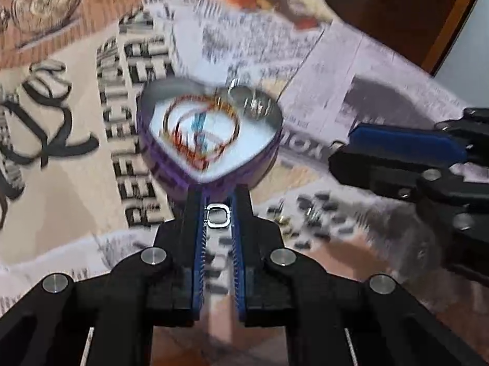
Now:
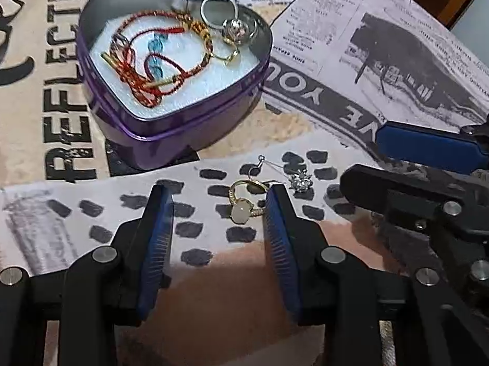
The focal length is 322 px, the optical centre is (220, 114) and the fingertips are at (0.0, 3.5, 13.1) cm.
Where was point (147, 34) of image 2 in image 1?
[189, 115]
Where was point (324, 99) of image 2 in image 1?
[324, 154]
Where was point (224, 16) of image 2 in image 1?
[245, 97]
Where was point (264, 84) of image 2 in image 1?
[279, 147]
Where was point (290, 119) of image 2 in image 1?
[301, 171]
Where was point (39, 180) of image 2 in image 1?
[123, 229]
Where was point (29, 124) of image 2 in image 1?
[106, 188]
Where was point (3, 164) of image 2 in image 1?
[92, 220]
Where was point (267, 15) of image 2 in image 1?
[275, 89]
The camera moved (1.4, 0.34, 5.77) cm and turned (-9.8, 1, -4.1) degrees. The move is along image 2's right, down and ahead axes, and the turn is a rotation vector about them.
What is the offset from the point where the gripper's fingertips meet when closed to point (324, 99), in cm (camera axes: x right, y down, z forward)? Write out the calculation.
Same point in image 1: (324, 154)
Lens distortion: small
With the camera's turn undone = (324, 154) rotated by (9.8, -1, 4.1) degrees = (316, 106)
Parallax in x = 316 - 324 = -8 px, too small to triangulate
Depth ~ 17.9 cm
Right of the camera ~ 6.0 cm
Down from the camera ~ -0.8 cm
Offset = (right, down, depth) - fingertips = (6.0, -0.8, 17.9) - (0.0, 3.5, 13.1) = (6.0, -4.3, 4.8) cm
Would closing now pinch that exact spot? no
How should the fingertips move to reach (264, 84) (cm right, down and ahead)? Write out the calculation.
Same point in image 1: (279, 147)
Lens distortion: small
With the camera's turn undone = (279, 147) rotated by (9.8, -1, 4.1) degrees = (272, 96)
Parallax in y = 96 - 84 = 12 px
Pixels from centre = 96 - 114 = -18 px
Depth = (focal length * move down - pixels from centre * move ahead) / parallax = (322 * 0.34 - (-18) * 5.77) / 12 = (109.48 - (-103.86)) / 12 = 213.34 / 12 = 17.8 cm
Right of the camera = (x - centre x) * depth / focal length = (264 - 220) * 17.8 / 322 = 2.4 cm
Down from the camera = (y - centre y) * depth / focal length = (84 - 114) * 17.8 / 322 = -1.7 cm
Offset = (right, down, depth) - fingertips = (2.4, -1.7, 17.8) - (0.0, 3.5, 13.1) = (2.4, -5.2, 4.7) cm
Would closing now pinch that exact spot? no
